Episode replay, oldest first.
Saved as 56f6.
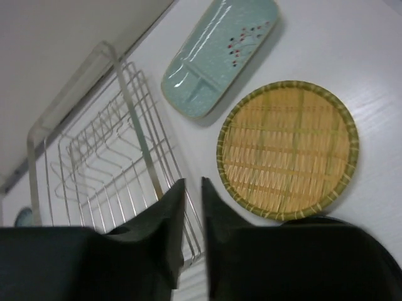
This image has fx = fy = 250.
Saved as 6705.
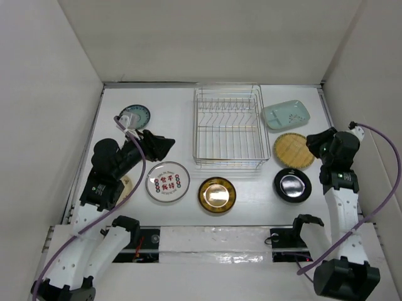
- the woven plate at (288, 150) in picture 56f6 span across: 17 centimetres
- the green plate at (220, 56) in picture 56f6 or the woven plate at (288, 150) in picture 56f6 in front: the woven plate
